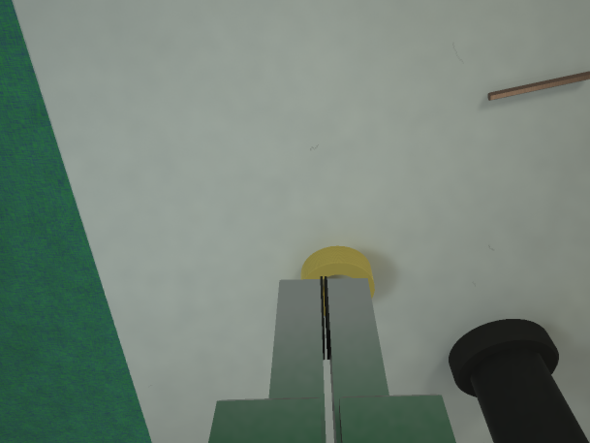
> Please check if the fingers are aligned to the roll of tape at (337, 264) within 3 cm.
No.
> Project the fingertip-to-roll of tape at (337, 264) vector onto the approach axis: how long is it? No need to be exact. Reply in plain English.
About 12 cm along the axis.
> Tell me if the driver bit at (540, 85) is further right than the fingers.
Yes.
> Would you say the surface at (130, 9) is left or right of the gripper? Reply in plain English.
For the surface at (130, 9), it's left.
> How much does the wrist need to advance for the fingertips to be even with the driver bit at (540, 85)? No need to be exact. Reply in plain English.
Still 13 cm.
